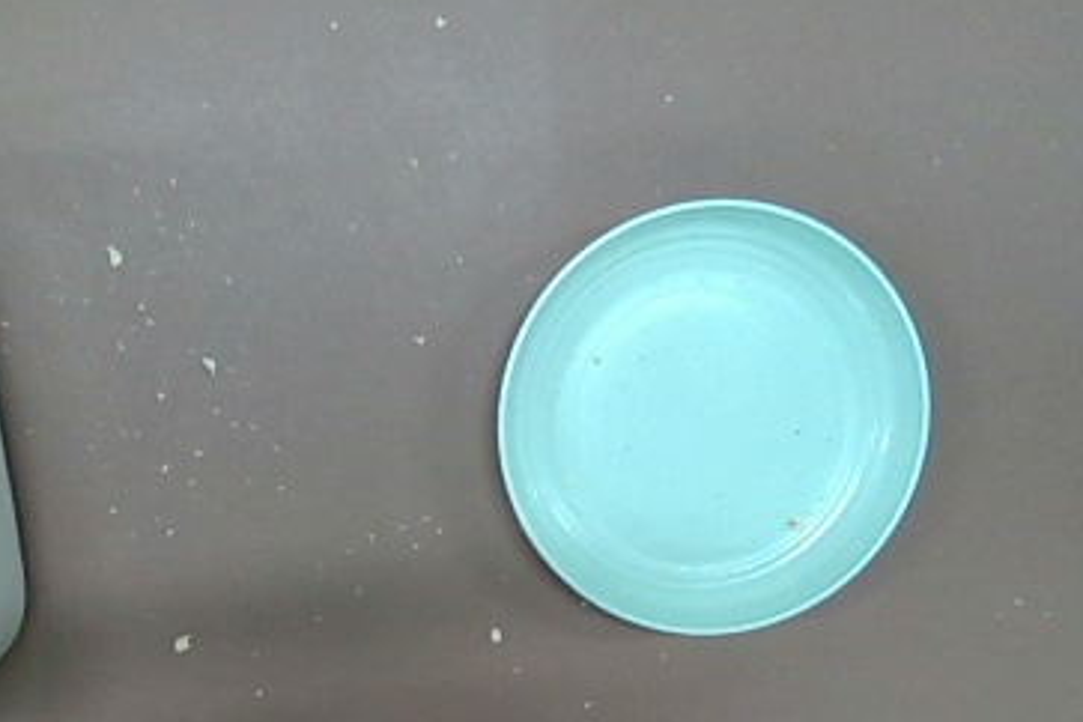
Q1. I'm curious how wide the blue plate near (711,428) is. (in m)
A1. 0.199 m.

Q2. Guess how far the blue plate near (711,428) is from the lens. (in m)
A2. 0.545 m.

